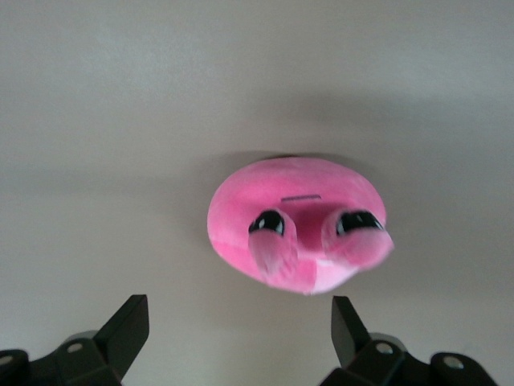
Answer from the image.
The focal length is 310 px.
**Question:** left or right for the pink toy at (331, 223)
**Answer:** Right.

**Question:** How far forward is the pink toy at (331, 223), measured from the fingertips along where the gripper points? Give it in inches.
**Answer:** 3.7in.

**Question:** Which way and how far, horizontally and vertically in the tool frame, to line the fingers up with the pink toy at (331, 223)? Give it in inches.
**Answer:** 2.7in to the right; 1.3in up.

